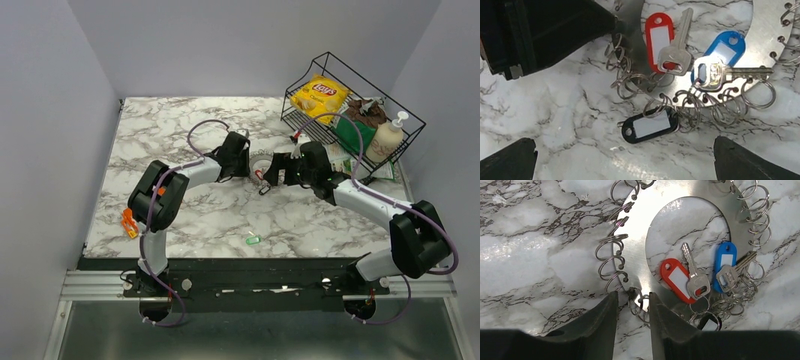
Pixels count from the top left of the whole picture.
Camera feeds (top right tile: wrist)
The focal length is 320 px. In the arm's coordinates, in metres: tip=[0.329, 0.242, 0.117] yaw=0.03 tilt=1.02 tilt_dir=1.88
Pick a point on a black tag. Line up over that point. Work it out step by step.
Black tag: pixel (649, 125)
Going straight down, the gripper lands at: (682, 140)
Gap right in the image ≈ -0.026 m
Gap up in the image ≈ 0.011 m
Image right, in the arm's axes = (cos(yaw), sin(yaw)) = (cos(0.03), sin(0.03)) = (1.000, 0.030)
Image up, in the arm's axes = (-sin(yaw), cos(yaw)) = (-0.030, 1.000)
Move = gap right × image right + gap up × image up = -0.026 × (1.000, 0.030) + 0.011 × (-0.030, 1.000) = (-0.026, 0.010) m
Goal = tip + move = (0.329, 0.242) + (-0.026, 0.010) = (0.303, 0.252) m
Length of the move = √((-0.026)² + 0.010²) = 0.028 m
Lined up to begin with (within 0.02 m)? 0.028 ≥ 0.02, so no
